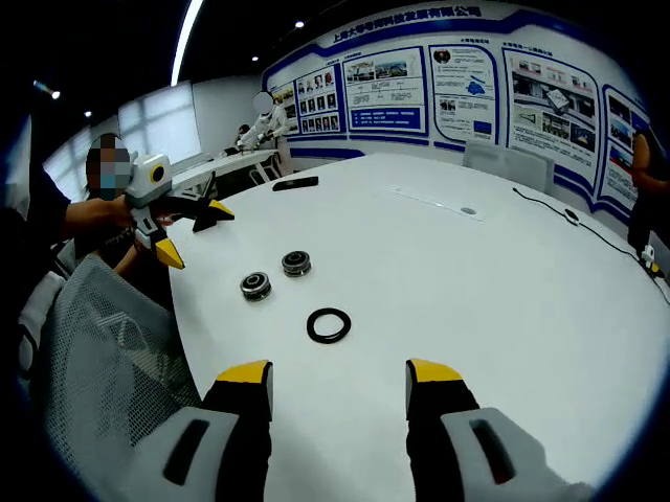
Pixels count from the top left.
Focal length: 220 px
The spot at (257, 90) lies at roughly 3188 millimetres from the camera.
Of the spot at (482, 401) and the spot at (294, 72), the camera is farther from the spot at (294, 72).
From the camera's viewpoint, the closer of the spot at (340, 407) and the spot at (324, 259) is the spot at (340, 407).
